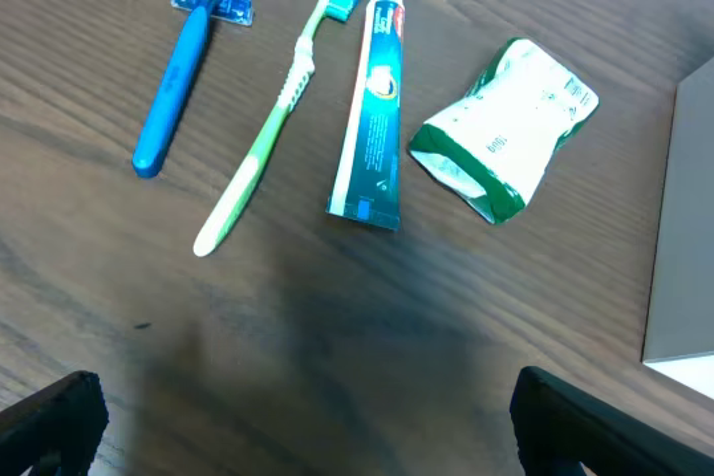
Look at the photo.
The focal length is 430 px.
After a 180-degree roll of the camera about its lens axis, is the green Dettol soap packet @ (485, 145) pictured to the right or left of the blue razor @ (171, 100)?
Answer: left
If the gripper drifted off the blue razor @ (171, 100) and ended up over the green Dettol soap packet @ (485, 145), which way did it drift, left or right?
Answer: right
